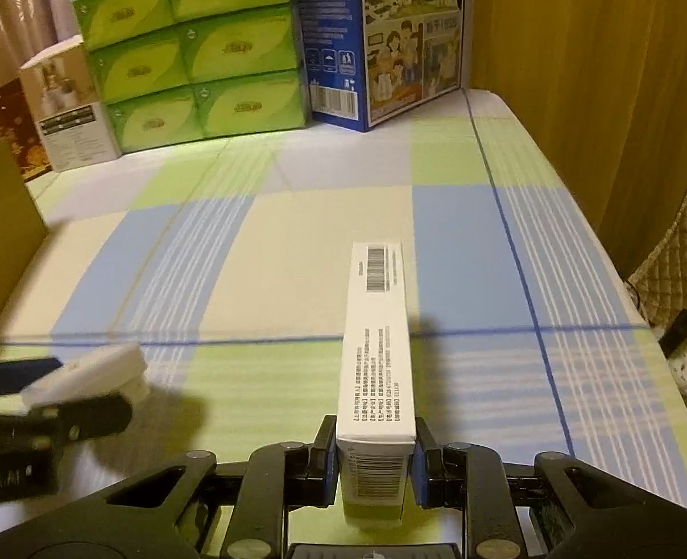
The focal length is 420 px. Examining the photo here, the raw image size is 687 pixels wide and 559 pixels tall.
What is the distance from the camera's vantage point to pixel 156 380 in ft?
0.82

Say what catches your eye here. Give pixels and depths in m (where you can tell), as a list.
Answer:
- blue milk carton [379, 29]: 0.412 m
- long white medicine box [377, 352]
- stacked green tissue packs [192, 46]: 0.419 m

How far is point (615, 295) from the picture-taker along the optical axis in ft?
0.88

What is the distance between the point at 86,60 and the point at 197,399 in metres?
0.47

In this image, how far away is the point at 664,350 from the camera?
48.1 centimetres

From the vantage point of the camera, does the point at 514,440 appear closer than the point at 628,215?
Yes

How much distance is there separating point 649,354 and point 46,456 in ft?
1.09

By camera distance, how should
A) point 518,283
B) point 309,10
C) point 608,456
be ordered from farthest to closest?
point 309,10
point 518,283
point 608,456

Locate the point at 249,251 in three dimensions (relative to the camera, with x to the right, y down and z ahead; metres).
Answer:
(-0.075, -0.023, 0.334)

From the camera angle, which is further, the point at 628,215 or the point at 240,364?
the point at 628,215

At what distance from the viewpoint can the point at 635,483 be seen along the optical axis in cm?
16.9

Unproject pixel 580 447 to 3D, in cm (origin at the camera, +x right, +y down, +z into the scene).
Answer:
(12.9, 8.9, 19.1)

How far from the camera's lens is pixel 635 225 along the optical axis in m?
0.73

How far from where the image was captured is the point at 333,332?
0.878 ft

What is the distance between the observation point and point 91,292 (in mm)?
323

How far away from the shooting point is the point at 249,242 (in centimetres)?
34.4

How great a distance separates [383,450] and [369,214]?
271mm

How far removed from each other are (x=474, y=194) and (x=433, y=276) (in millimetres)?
118
